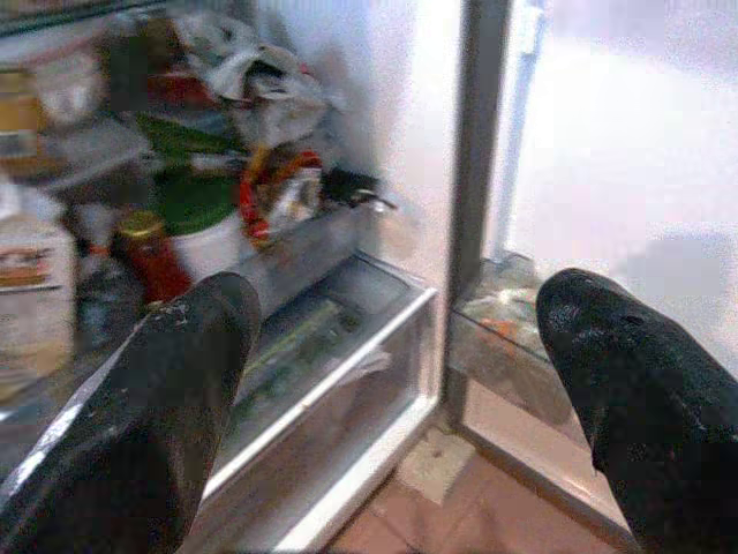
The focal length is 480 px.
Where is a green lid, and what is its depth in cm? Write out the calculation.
Location: (193, 202)
Endpoints: (159, 203), (234, 203)
Size in the image = 234 - 159 = 75 px
Actual size ≈ 7.4 cm
Depth = focal length · actual size / size in the image = 480 · 7.4 / 75 = 47.4 cm
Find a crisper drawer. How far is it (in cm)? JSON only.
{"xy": [334, 374], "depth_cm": 55.5}
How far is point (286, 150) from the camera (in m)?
0.54
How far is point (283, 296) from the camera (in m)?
0.61
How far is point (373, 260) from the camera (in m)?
0.69
